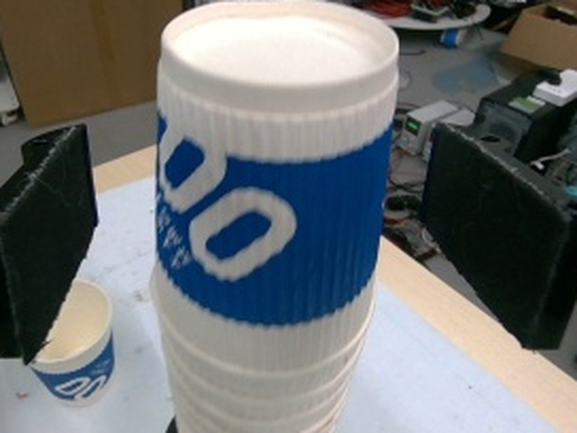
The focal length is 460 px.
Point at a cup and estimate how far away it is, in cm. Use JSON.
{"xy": [71, 366], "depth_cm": 34.5}
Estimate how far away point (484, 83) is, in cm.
220.1
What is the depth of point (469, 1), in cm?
266.8
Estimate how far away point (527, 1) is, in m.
2.537
